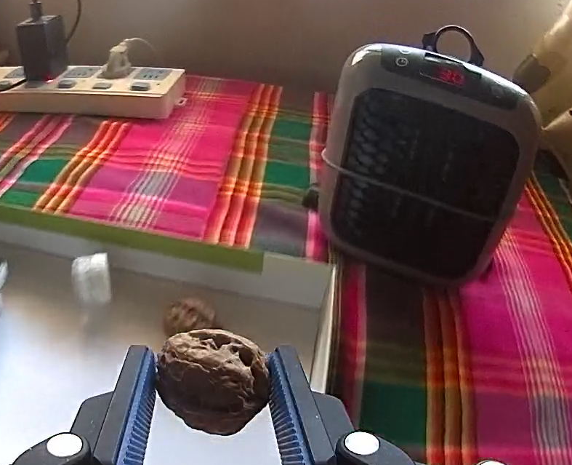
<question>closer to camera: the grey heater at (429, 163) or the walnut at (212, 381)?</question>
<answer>The walnut.</answer>
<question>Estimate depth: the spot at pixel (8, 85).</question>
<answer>38.9 centimetres.</answer>
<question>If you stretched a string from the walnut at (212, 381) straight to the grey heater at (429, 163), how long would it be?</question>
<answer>17.0 centimetres.</answer>
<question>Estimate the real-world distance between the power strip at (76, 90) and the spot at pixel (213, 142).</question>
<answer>15.1 centimetres.</answer>
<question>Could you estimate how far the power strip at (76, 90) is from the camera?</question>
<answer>38.4 centimetres.</answer>
